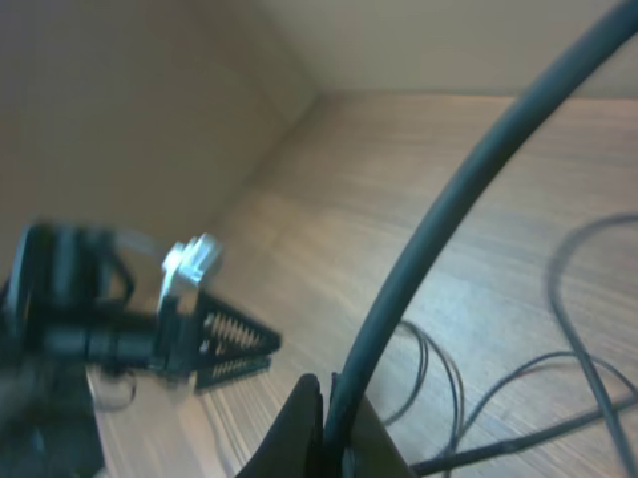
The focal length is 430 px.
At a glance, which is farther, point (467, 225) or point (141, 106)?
point (141, 106)

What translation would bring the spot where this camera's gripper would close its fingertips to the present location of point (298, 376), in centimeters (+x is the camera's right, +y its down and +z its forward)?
(-2.8, 13.7, 44.4)

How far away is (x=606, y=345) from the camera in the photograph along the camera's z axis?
0.350m

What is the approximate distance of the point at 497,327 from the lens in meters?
0.417

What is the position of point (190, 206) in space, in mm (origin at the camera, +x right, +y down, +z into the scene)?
(-268, -68, 911)

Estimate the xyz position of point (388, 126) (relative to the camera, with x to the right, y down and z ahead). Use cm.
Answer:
(12.1, -19.4, 74.2)

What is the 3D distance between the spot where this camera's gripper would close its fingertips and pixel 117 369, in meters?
0.312

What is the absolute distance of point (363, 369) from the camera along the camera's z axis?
7.9cm

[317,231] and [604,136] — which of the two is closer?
[604,136]

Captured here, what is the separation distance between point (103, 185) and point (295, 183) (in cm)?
36.1

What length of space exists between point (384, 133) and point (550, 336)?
0.458 meters

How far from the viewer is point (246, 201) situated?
90.6cm

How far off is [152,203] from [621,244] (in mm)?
783

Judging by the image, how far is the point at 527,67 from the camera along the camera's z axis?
1.814 feet

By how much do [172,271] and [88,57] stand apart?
55.9cm

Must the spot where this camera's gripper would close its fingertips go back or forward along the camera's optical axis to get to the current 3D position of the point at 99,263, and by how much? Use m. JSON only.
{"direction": "forward", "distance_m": 0.268}

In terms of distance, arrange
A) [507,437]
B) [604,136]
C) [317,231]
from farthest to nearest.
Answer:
[317,231], [604,136], [507,437]

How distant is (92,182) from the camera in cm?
80.7

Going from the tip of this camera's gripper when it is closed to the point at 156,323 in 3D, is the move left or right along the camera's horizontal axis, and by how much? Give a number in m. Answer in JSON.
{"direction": "left", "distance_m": 0.132}

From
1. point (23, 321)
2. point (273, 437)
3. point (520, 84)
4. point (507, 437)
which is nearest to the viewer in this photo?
point (273, 437)

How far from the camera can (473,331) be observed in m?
0.431

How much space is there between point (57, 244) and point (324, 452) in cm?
34.8

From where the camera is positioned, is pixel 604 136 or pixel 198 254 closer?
pixel 198 254

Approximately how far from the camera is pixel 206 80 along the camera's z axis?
0.863 meters

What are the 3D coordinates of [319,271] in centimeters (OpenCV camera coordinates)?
(0.2, 4.8, 63.2)

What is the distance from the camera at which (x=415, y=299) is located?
0.497 meters

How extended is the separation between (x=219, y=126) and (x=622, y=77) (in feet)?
2.290
